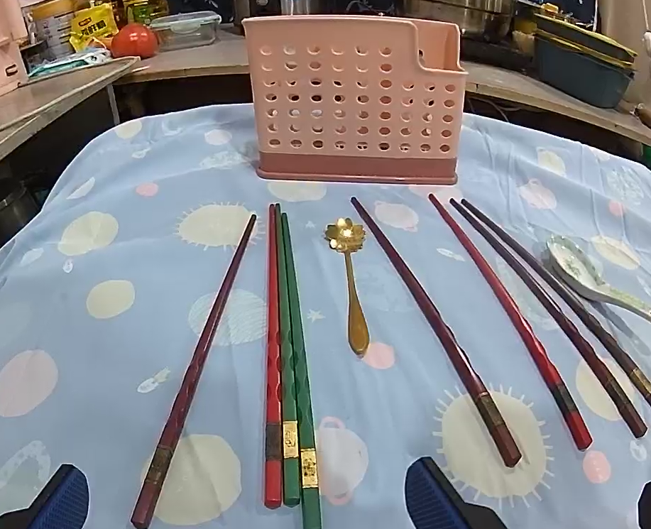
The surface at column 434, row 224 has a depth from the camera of 33.4 cm.
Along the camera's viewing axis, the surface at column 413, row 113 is 35.3 cm out.
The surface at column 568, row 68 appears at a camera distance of 69.6 cm.
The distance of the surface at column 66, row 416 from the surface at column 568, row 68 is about 92.7 cm.
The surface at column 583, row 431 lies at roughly 18.8 cm from the camera.
